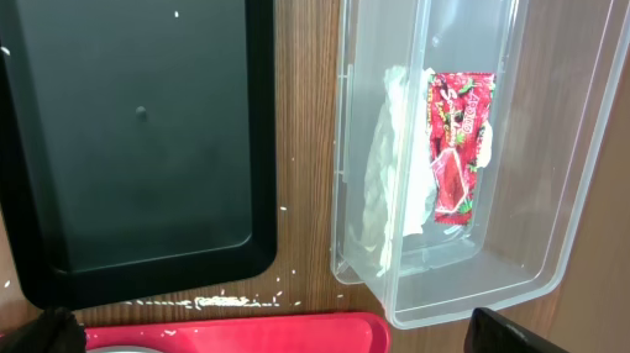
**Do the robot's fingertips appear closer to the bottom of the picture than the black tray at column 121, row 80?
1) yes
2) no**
1

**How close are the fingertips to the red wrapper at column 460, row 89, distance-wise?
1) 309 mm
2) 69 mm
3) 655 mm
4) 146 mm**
1

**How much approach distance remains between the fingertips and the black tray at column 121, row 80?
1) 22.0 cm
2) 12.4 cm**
1

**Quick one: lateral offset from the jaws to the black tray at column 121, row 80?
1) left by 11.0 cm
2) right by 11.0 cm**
1

